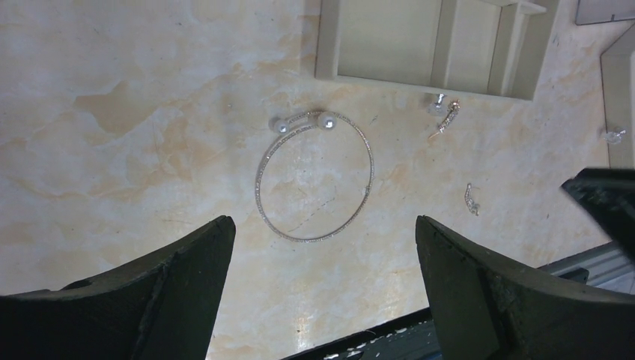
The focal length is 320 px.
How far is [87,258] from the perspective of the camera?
0.706 ft

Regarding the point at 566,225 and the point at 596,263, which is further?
the point at 596,263

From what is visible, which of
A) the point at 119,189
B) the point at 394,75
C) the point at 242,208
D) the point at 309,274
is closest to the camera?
the point at 119,189

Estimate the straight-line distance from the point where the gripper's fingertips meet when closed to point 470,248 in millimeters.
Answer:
67

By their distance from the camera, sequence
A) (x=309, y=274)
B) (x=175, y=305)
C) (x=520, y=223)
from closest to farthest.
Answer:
(x=175, y=305) → (x=309, y=274) → (x=520, y=223)

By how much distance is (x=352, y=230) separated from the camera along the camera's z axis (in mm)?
307

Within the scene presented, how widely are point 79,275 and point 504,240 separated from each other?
453 mm

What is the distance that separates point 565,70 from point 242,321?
17.48 inches

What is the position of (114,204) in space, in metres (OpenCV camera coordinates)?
(-0.138, 0.016, 0.213)

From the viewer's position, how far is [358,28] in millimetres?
249

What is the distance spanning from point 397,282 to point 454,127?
0.18 meters

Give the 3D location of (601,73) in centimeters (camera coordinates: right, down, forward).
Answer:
(35.3, -13.5, 40.4)

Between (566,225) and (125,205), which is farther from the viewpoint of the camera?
(566,225)

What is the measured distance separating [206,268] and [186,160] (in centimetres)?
13.1

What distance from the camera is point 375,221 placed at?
316 millimetres

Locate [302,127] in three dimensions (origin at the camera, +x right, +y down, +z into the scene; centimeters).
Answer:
(-1.6, -4.1, 25.4)

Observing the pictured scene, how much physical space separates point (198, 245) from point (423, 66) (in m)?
0.25

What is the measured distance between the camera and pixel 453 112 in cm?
31.7

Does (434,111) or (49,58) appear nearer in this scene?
(49,58)

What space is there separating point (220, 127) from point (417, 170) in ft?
0.63

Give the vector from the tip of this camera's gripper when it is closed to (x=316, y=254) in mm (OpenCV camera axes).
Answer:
(-6, 49, 148)

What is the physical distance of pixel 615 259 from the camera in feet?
1.97

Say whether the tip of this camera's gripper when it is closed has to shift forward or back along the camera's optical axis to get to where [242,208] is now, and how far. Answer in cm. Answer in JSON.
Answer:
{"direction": "forward", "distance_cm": 10.3}

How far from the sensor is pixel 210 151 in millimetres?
230

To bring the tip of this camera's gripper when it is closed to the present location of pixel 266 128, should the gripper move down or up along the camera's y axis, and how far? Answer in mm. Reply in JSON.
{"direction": "up", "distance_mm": 58}

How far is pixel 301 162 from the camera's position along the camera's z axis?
0.26 metres

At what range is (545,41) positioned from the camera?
30.7 cm
